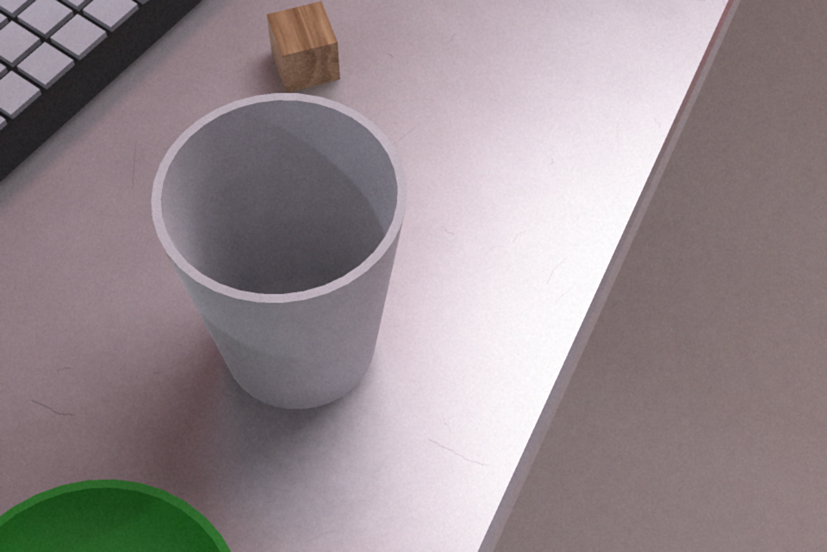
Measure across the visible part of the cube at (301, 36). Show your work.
Physical size ≈ 3.3 cm
Endpoints: (294, 8), (314, 86)
Size in pixels = √((314 - 294)² + (86 - 8)²) = 81 px
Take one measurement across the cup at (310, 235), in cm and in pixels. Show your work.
Physical size ≈ 7.6 cm
Endpoints: (192, 299), (406, 184)
Size in pixels = √((406 - 192)² + (299 - 184)²) = 243 px
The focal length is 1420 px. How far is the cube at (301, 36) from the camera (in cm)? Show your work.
Distance = focal length × physical size / size in pixels = 1420 × 3.3 / 81 = 57.9 cm
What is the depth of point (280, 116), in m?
0.470
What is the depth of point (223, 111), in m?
0.462
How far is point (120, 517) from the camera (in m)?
0.475
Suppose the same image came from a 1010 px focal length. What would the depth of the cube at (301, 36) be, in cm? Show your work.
Distance = focal length × physical size / size in pixels = 1010 × 3.3 / 81 = 41.1 cm
